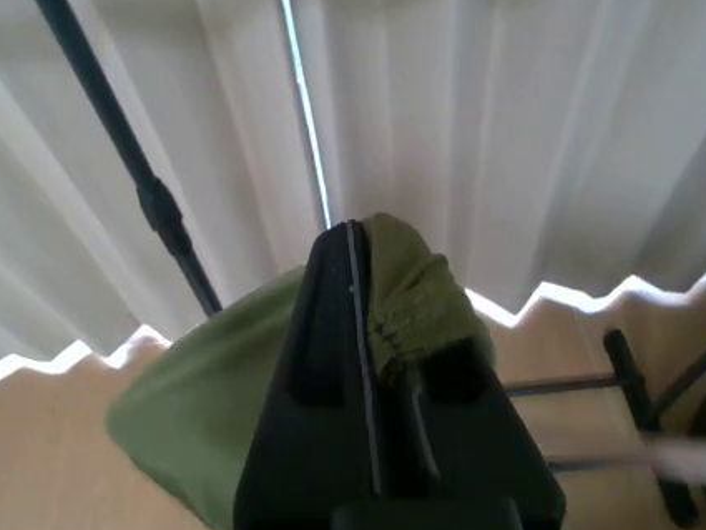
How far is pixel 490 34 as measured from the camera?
71.0 centimetres

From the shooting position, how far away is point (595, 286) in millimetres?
1230

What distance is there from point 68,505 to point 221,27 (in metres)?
1.05

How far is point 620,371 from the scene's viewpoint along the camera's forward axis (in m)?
1.18

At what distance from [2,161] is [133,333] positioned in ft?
1.89

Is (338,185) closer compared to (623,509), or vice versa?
(338,185)

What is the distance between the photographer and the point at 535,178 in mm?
914

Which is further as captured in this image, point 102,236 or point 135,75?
point 102,236

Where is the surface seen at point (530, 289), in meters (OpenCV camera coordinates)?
(0.379, 0.053, 1.206)

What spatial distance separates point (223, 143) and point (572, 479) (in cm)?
90.8

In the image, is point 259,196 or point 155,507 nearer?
point 259,196

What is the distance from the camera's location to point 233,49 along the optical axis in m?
0.69

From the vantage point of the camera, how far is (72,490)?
3.803ft

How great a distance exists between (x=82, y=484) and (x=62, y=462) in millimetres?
76

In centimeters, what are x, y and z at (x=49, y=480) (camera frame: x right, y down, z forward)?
(-67.9, 48.1, 117.4)

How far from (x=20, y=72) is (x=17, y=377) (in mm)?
935

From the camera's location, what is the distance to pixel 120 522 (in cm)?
111.7

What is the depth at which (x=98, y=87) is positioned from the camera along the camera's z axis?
38.3cm

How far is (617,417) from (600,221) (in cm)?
41.3

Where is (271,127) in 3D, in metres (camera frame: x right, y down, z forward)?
(-0.120, -0.199, 0.782)

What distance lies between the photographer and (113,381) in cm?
129.1

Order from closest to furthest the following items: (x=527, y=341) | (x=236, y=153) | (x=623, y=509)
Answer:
(x=236, y=153), (x=623, y=509), (x=527, y=341)

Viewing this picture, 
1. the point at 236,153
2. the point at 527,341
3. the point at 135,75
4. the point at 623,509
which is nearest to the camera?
the point at 135,75
